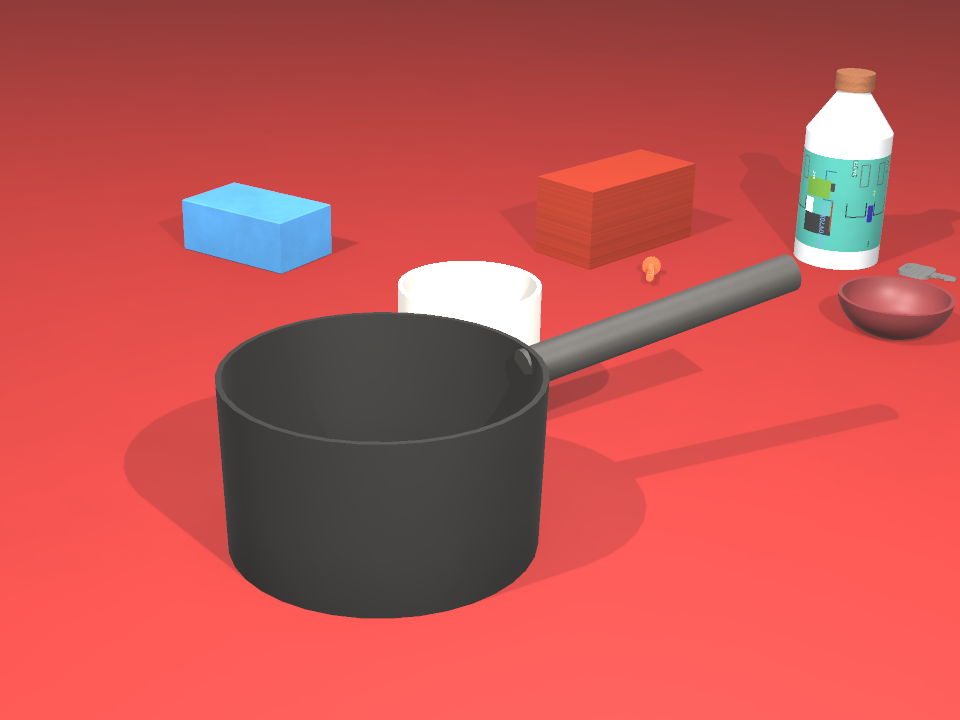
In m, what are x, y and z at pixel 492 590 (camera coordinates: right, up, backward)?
(0.006, -0.115, -0.778)

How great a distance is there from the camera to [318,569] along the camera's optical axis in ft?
2.464

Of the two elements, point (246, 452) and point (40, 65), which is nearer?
point (246, 452)

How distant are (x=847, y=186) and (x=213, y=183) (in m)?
0.574

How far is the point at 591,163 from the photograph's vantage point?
1.283m

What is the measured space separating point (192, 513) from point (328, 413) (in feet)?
0.311

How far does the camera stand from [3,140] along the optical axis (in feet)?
5.103

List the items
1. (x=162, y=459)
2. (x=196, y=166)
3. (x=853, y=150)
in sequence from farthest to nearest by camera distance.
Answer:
(x=196, y=166) → (x=853, y=150) → (x=162, y=459)

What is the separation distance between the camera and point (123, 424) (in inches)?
37.54

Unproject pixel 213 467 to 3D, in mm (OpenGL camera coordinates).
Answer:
(-154, -62, -903)

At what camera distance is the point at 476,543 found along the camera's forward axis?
2.486 ft

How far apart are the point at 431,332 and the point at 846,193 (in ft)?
1.578

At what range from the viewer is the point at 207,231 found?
1.238 m

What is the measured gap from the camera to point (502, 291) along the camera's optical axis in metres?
1.005

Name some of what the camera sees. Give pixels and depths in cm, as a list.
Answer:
- bolt (651, 267): 120.9 cm
- box (257, 227): 120.6 cm

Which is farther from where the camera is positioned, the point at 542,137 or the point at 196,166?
the point at 542,137

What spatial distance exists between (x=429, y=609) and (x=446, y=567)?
2.4 cm

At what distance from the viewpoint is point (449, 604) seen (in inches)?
30.06
